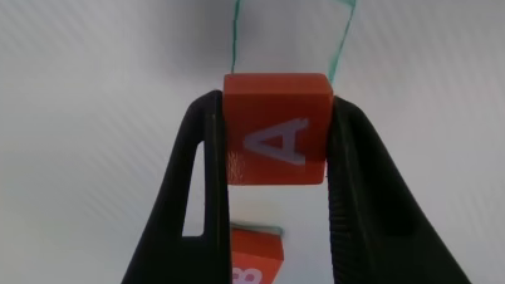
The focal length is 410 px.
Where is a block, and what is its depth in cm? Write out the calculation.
Pixel: (276, 104)
Endpoints: (277, 74), (277, 184)
Size in pixels = 184 - 74 = 110 px
Real size: about 3.1 cm
Distance from the camera = focal length * real size / size in pixels = 410 * 3.1 / 110 = 11.6 cm
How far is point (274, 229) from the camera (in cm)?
19.6
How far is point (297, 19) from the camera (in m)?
0.14
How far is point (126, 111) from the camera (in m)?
0.16
